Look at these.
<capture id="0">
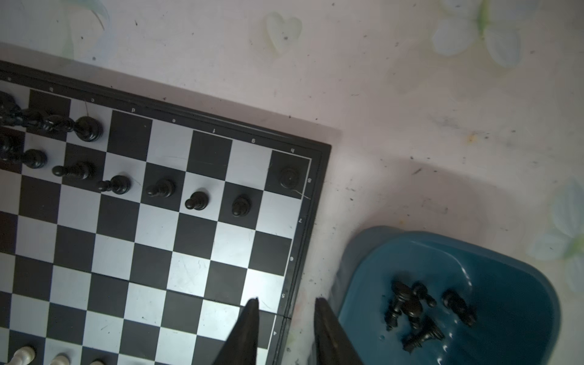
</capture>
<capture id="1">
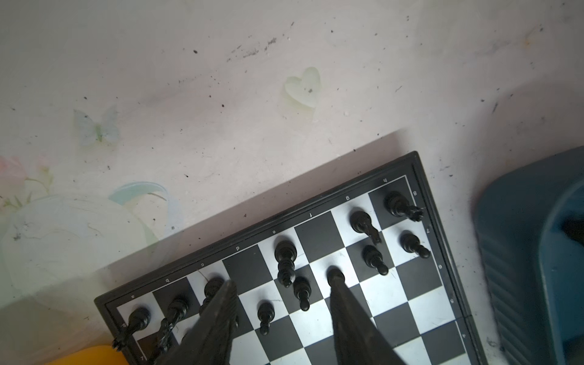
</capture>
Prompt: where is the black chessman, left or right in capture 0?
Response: left

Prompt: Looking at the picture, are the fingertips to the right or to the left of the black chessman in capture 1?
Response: left

